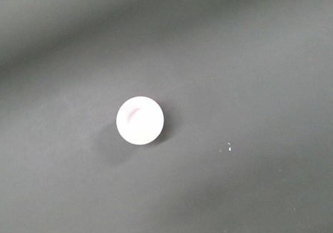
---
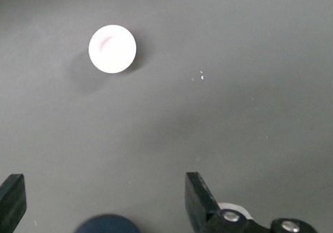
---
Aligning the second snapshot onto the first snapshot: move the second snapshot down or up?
down
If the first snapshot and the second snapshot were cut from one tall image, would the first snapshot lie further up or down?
up
